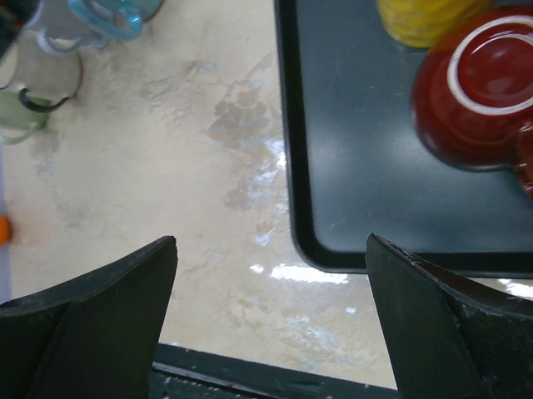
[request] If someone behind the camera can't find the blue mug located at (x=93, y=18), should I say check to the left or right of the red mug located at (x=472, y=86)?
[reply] left
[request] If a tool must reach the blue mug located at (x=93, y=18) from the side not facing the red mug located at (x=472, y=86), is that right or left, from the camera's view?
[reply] left
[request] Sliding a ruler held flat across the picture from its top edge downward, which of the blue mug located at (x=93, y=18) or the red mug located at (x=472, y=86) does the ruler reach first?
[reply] the blue mug
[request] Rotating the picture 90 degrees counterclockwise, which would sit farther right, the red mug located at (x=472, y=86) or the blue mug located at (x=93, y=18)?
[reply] the red mug
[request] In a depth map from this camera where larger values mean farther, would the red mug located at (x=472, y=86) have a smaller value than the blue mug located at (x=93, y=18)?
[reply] yes
